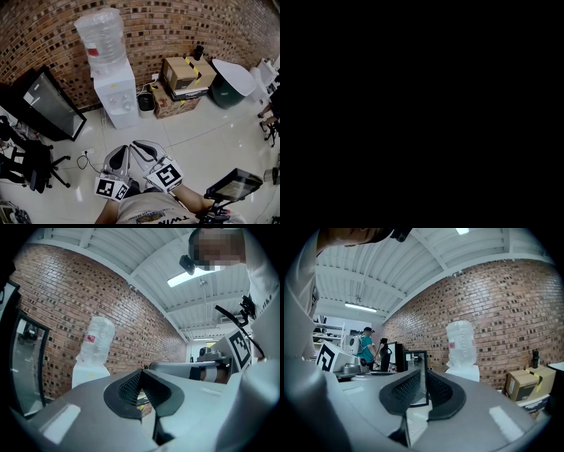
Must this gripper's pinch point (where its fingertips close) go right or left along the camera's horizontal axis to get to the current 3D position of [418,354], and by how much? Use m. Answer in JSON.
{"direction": "left", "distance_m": 0.092}

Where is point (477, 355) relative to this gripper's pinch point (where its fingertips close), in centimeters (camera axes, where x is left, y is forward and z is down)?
(-67.6, 58.1, 15.8)

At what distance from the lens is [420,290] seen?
1438 millimetres

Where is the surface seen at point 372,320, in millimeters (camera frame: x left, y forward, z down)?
(2529, 2717, -922)

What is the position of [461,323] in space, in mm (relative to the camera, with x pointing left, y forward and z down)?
(-333, 535, -135)

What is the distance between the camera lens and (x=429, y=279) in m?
1.322

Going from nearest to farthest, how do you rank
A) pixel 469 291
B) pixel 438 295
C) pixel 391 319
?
1. pixel 469 291
2. pixel 438 295
3. pixel 391 319

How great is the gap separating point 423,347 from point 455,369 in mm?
784

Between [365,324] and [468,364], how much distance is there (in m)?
5.378

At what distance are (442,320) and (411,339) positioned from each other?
2.709 feet

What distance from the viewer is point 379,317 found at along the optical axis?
2.955 meters

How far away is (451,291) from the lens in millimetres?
945

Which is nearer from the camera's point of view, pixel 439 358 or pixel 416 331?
pixel 439 358

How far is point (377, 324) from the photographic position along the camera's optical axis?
3.514 meters

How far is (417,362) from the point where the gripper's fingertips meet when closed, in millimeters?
960

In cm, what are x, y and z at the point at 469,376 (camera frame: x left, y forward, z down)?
(-34.4, 40.9, 29.0)

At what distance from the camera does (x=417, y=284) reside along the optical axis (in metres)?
1.545

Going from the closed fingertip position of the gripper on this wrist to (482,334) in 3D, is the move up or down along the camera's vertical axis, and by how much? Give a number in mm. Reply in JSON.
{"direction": "up", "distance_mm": 100}

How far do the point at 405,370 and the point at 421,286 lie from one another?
6.160ft

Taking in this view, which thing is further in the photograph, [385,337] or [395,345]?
[385,337]

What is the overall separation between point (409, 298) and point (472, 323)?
176.6cm

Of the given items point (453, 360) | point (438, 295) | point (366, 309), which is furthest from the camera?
point (366, 309)

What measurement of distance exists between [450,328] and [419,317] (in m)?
0.957

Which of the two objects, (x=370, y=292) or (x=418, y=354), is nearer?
(x=418, y=354)

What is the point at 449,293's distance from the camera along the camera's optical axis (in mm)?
964

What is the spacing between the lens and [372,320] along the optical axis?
2.689m

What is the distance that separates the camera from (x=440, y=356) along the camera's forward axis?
1.017m
